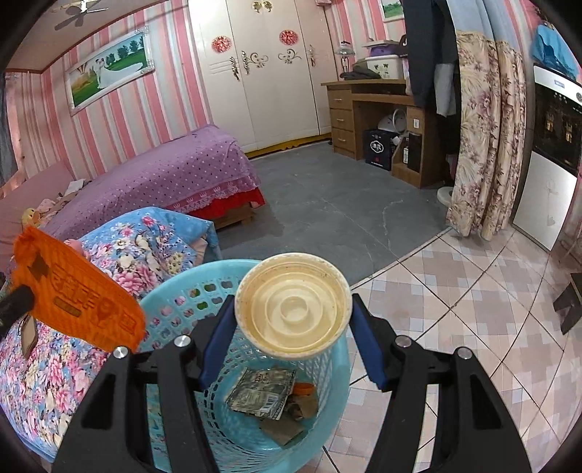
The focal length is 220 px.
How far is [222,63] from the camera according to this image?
67.11 inches

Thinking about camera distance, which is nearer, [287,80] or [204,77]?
[204,77]

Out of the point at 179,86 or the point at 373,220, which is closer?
the point at 373,220

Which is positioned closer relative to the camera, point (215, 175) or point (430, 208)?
point (215, 175)

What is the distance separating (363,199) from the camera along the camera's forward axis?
132.4 centimetres

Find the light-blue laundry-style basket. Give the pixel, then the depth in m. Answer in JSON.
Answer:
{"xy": [182, 302], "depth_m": 0.259}

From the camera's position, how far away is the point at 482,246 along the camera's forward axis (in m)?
0.81

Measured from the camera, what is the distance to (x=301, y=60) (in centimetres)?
196.7

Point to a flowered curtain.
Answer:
[484, 146]

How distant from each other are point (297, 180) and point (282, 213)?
19.03 inches

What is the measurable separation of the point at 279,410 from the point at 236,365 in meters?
0.13

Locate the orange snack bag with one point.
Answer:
(76, 295)

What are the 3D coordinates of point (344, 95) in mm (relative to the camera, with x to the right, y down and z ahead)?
(459, -1239, 1613)

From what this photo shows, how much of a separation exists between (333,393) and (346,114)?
204.5 centimetres

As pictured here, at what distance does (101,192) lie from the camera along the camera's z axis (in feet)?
3.15

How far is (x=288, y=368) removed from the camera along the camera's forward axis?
33.2 centimetres

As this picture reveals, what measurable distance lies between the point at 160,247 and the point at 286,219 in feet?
2.96

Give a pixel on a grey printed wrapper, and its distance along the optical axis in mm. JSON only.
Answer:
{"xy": [260, 391], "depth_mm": 292}

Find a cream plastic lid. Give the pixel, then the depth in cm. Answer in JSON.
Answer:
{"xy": [293, 306], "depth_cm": 11.1}

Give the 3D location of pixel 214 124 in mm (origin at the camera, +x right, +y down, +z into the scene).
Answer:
(-816, -1202, 2047)

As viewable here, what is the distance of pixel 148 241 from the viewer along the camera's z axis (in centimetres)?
39.0

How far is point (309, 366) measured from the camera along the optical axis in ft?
0.99
